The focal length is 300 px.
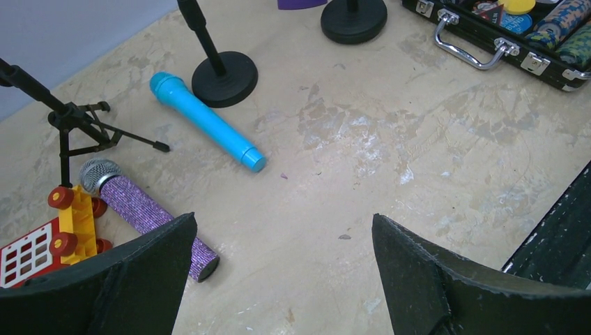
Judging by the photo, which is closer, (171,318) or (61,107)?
(171,318)

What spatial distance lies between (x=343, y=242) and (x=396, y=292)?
9.69 inches

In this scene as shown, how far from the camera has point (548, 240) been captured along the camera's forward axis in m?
0.32

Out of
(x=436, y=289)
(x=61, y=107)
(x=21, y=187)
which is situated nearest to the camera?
(x=436, y=289)

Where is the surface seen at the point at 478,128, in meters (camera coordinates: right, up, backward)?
(0.238, 0.056, -0.396)

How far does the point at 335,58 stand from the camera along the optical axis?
483 mm

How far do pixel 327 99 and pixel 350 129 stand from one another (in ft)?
0.21

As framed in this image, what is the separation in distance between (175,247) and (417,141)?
0.35m

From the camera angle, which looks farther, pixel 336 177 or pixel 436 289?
pixel 336 177

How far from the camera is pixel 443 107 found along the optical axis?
0.42 meters

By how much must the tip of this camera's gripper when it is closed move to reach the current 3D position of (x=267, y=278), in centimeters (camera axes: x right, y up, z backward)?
(-3.0, -10.1, -20.0)

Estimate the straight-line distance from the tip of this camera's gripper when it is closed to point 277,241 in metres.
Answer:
0.23

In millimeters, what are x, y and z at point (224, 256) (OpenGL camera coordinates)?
(-93, -106, -367)

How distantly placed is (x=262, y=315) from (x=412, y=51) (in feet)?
1.42

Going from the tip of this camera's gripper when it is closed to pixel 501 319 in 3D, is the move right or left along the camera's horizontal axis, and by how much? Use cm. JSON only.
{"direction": "right", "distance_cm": 4.6}

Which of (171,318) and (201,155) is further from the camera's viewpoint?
(201,155)

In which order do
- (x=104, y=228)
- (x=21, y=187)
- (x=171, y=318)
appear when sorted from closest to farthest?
1. (x=171, y=318)
2. (x=104, y=228)
3. (x=21, y=187)

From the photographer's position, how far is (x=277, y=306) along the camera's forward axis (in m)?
0.33

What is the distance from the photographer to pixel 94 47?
1.900ft

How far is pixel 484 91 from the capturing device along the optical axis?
0.42 m

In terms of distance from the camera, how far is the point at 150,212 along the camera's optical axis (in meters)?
0.36

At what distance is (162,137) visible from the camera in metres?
0.46

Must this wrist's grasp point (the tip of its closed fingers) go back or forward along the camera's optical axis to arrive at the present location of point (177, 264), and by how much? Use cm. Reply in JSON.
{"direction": "back", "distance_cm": 2.6}

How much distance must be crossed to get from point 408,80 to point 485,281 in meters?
0.42

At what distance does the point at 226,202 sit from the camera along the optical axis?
39.8 cm

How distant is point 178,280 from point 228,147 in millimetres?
296

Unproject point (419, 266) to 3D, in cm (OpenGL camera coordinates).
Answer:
(3.7, -3.0, -9.1)
